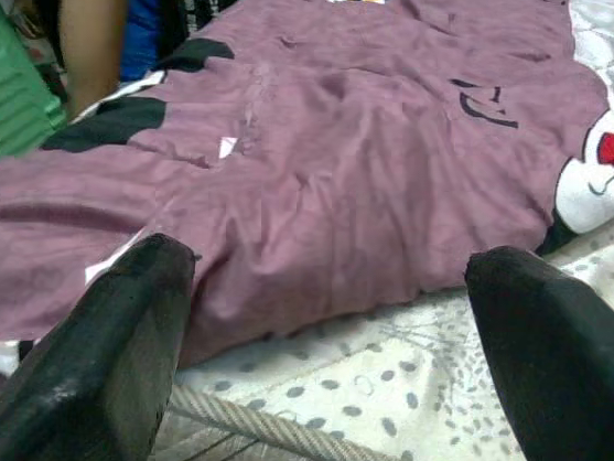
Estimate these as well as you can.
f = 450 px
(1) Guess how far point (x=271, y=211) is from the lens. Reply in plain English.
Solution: In camera coordinates, point (x=271, y=211) has a depth of 208 mm.
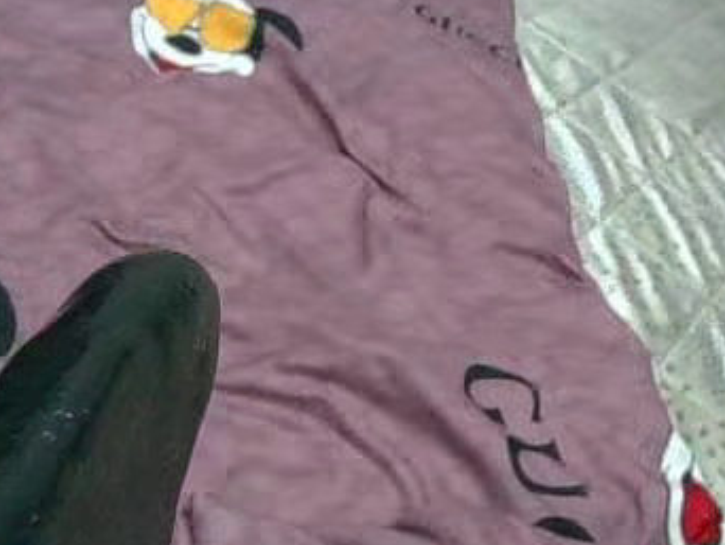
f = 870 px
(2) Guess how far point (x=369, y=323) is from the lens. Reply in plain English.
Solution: In camera coordinates, point (x=369, y=323) has a depth of 462 mm.
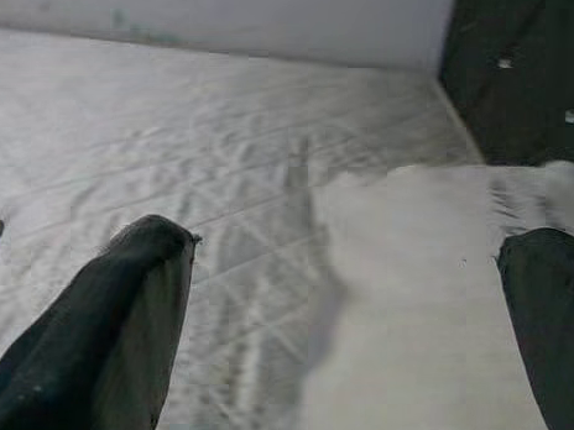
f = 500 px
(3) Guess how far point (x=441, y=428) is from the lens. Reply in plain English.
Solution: In camera coordinates, point (x=441, y=428) has a depth of 307 mm.
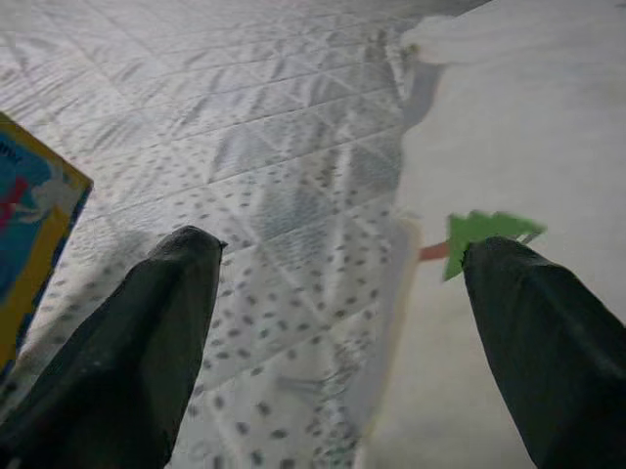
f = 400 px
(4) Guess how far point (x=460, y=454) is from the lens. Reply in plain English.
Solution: In camera coordinates, point (x=460, y=454) has a depth of 157 mm.
